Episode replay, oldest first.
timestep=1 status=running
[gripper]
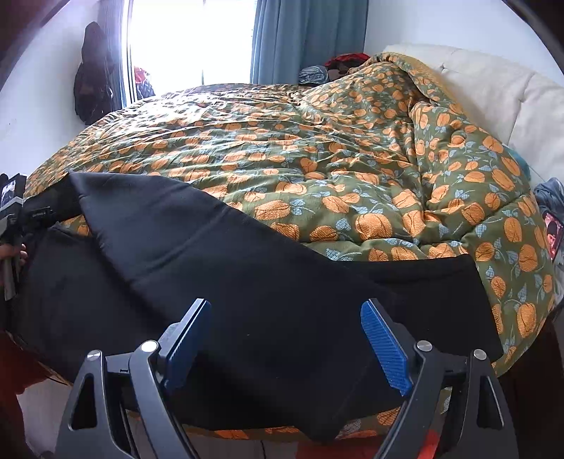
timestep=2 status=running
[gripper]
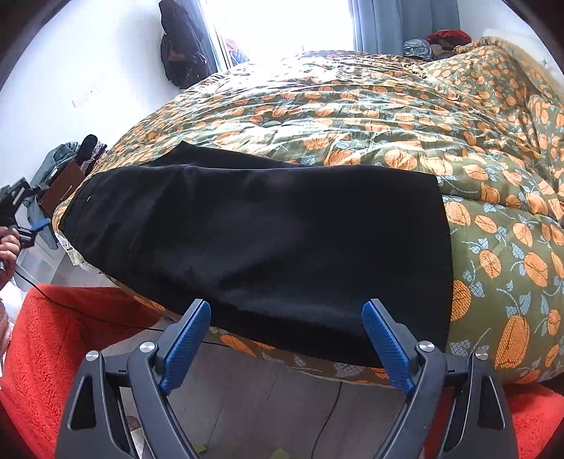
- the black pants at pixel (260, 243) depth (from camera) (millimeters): 183
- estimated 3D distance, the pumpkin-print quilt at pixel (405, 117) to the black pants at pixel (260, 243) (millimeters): 394
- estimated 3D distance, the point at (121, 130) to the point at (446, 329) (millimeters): 2515
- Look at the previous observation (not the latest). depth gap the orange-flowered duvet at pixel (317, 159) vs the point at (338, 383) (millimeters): 286
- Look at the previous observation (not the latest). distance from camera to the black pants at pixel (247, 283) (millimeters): 177
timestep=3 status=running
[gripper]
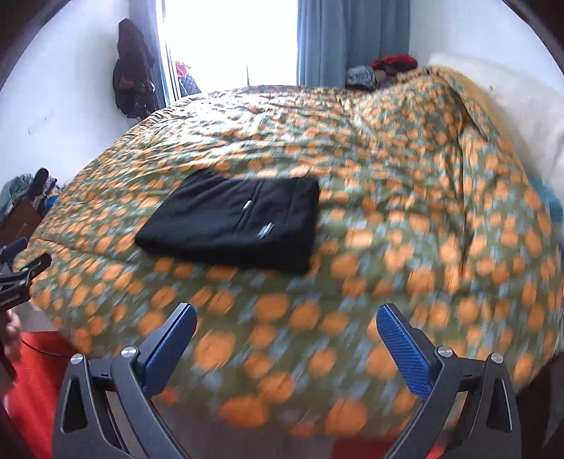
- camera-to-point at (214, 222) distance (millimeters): 347
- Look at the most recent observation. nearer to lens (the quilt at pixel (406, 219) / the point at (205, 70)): quilt at pixel (406, 219)
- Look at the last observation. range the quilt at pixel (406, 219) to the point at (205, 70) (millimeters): 3350
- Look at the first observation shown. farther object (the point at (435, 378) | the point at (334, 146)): point at (334, 146)
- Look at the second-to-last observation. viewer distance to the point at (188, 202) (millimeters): 232
